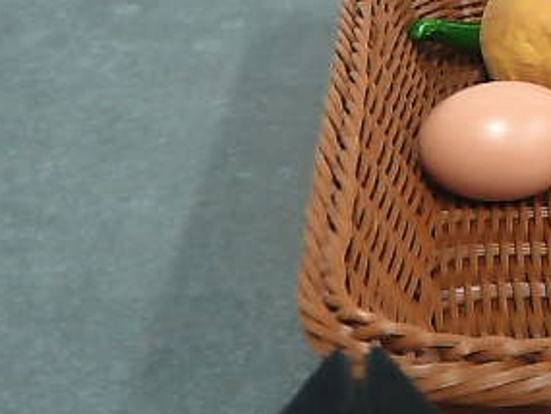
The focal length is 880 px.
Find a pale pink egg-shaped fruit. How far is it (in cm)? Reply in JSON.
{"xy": [495, 142], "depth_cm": 30.4}
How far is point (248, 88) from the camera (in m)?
0.441
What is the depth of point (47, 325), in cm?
30.6
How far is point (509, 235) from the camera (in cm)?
31.3
